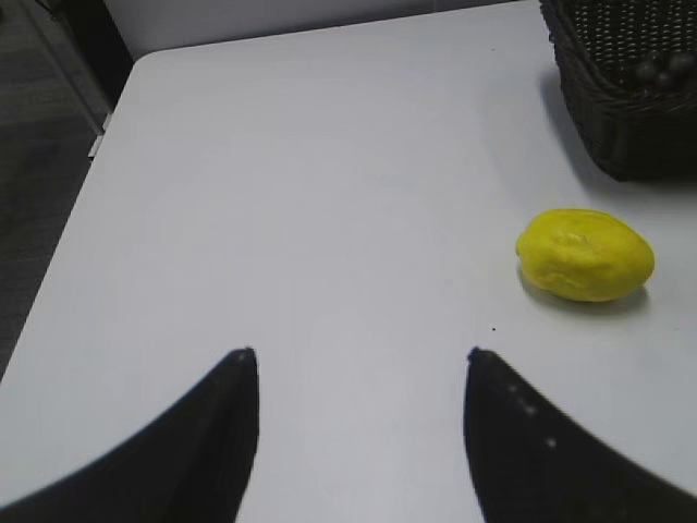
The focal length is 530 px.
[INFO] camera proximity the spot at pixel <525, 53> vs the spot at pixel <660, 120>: spot at pixel <660, 120>
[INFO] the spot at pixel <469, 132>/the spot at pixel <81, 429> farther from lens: spot at pixel <469, 132>
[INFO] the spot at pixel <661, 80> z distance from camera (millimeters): 552
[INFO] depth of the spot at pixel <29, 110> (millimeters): 1972
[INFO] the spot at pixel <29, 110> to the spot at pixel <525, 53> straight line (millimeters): 1942
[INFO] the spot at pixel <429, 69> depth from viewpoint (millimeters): 628
